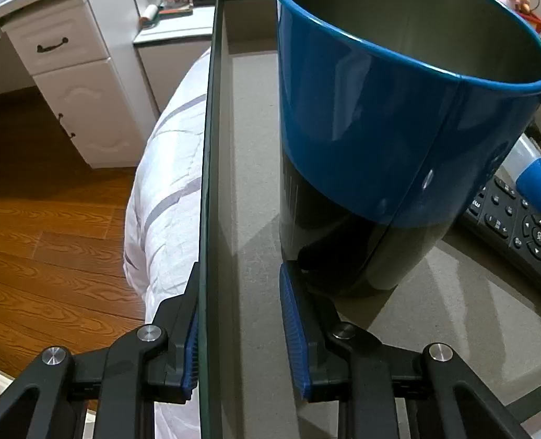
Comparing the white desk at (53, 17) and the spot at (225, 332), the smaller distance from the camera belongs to the spot at (225, 332).
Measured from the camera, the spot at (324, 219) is 83 mm away.
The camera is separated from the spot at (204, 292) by 89 mm.
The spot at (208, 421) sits 73 mm from the camera.
